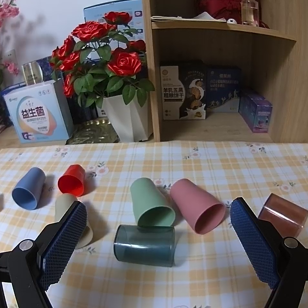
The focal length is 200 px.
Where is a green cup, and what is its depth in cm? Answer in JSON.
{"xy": [152, 203], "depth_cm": 33.1}
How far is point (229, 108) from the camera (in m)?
0.816
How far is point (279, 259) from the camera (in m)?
0.063
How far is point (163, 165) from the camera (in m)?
0.524
